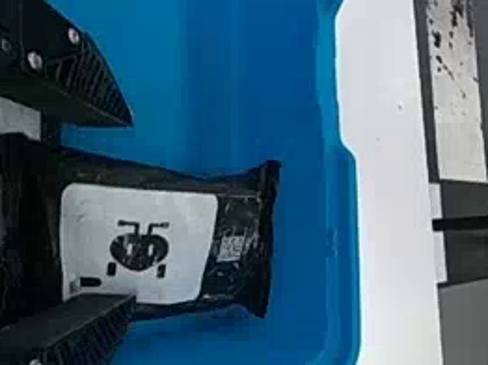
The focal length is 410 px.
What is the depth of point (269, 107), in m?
0.236
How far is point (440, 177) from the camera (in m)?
1.670
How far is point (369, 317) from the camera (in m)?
0.314
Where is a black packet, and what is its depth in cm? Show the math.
Position in the image: (151, 233)
Edge pixels: (6, 229), (270, 223)
Apparent size = √((270 − 6)² + (229 − 223)²) = 264 px
Real size ≈ 12.0 cm
Depth = focal length × real size ÷ apparent size = 410 × 12.0 ÷ 264 = 18.6 cm
